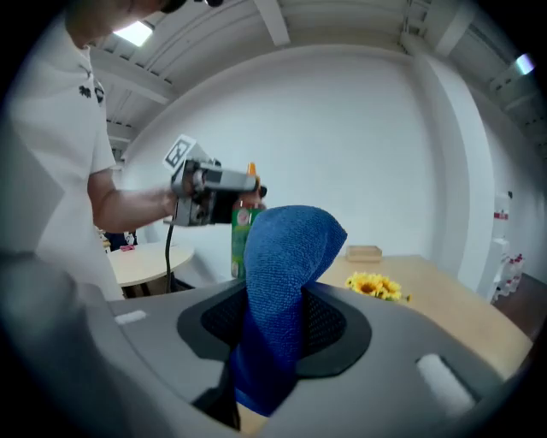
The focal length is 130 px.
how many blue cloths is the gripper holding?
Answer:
just one
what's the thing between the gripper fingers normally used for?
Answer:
It's a cloth, normally used for wiping or drying things.
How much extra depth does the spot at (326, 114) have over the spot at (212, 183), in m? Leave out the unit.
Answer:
0.604
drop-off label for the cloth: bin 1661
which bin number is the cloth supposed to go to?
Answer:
bin 1661
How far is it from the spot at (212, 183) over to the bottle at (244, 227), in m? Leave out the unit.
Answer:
0.080
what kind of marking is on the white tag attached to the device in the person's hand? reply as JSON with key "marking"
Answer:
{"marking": "black and white square fiducial-style pattern"}
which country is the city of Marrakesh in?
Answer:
Marrakesh is in Morocco.
